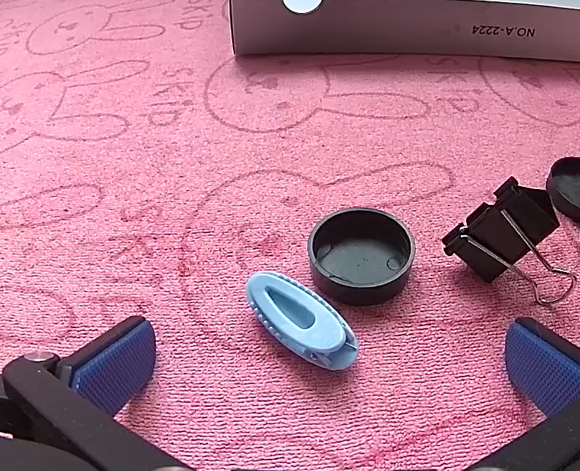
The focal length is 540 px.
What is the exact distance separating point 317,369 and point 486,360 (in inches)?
2.01

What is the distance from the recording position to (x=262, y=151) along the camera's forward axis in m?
0.23

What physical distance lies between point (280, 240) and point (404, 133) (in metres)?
0.08

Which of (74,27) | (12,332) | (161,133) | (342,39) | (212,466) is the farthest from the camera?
(74,27)

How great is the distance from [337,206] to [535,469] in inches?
5.71

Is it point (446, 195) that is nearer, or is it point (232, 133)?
point (446, 195)

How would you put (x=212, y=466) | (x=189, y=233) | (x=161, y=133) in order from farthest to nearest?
(x=161, y=133) > (x=189, y=233) > (x=212, y=466)

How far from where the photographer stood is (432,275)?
17.5 cm

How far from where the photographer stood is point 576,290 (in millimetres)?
166

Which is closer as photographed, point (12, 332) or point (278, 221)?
point (12, 332)

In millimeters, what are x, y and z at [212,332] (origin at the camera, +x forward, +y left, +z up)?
(164, 24, -30)

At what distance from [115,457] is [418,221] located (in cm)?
14.8

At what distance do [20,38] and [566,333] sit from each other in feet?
1.23

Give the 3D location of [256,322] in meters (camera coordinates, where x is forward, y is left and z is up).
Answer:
(0.166, 0.011, -0.027)

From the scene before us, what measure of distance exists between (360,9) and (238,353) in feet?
0.62

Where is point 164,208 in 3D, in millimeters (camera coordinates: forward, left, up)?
(203, 48, 10)

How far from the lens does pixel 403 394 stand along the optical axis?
14.6 cm

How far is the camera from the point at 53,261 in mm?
186

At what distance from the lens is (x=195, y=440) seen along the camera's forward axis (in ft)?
0.46

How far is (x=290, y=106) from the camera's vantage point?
0.813 feet

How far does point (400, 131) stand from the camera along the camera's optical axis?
22.9cm

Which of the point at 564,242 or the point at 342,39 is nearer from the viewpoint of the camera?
the point at 564,242

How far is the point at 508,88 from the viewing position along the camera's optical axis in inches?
9.93
